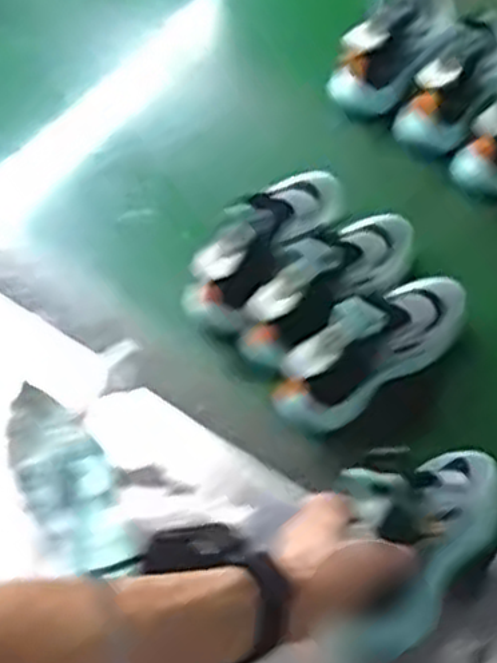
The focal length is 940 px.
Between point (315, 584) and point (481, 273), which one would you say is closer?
point (315, 584)

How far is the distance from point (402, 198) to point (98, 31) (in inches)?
19.51

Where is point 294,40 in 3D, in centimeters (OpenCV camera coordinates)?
(6.4, -37.9, 130.0)

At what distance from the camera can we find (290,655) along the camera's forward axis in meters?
0.74

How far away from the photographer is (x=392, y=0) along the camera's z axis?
107.7 cm

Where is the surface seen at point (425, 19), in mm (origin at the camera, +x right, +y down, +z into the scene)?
(204, -353, 1111)

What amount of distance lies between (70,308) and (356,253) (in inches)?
11.91

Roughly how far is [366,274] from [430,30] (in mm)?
360

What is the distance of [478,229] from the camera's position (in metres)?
1.09

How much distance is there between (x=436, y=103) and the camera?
1.07 metres

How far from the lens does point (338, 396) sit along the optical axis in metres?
0.87

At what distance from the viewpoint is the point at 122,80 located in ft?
5.57

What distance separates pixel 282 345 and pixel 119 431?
169mm

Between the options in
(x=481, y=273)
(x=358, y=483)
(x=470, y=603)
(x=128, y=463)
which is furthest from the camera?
(x=481, y=273)

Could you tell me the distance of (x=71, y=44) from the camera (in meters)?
1.34

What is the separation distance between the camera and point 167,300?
991 mm

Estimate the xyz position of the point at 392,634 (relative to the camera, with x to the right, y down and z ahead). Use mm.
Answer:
(101, 215, 642)

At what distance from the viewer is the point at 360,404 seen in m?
0.89

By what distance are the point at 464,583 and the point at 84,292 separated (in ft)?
1.63

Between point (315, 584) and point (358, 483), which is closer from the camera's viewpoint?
point (315, 584)

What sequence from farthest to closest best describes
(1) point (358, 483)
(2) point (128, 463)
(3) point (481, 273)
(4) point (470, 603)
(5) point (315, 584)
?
(3) point (481, 273) > (2) point (128, 463) > (4) point (470, 603) > (1) point (358, 483) > (5) point (315, 584)

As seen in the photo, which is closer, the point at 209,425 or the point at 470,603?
the point at 470,603

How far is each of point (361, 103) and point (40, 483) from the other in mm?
584
